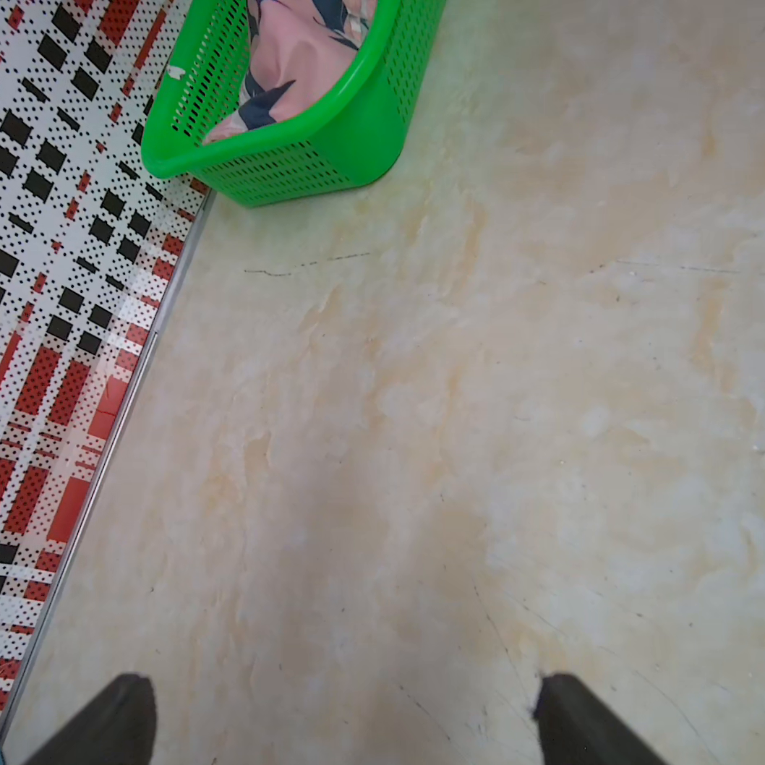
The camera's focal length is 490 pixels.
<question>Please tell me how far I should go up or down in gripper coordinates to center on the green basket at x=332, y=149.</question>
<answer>Up: 9.9 centimetres.</answer>
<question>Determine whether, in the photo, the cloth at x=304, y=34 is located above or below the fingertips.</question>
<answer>Above.</answer>
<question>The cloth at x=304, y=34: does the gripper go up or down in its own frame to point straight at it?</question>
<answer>Up.</answer>
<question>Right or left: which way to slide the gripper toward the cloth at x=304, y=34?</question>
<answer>Left.</answer>
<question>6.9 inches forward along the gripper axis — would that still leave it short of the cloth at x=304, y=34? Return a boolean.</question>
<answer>True</answer>
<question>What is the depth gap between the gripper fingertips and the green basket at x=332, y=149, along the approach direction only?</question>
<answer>35.4 centimetres.</answer>
